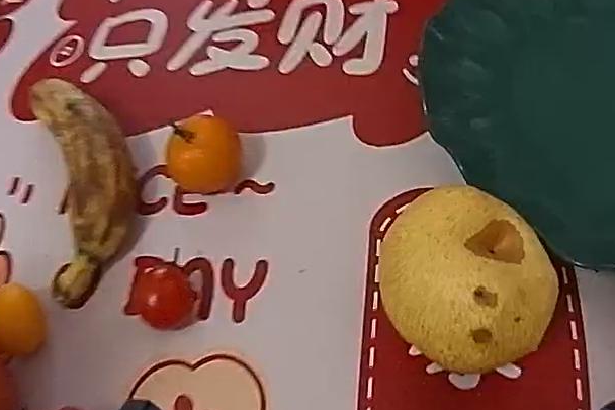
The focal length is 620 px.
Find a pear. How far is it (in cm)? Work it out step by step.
Position in the image: (469, 281)
Opposite edges: (413, 201), (516, 362)
Size in pixels = sqrt((516 - 413)^2 + (362 - 201)^2) = 191 px
Real size: about 7.1 cm
Distance from the camera = focal length * real size / size in pixels = 620 * 7.1 / 191 = 23.0 cm
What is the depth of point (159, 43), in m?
0.375
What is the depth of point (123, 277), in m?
0.287
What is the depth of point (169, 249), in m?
0.294
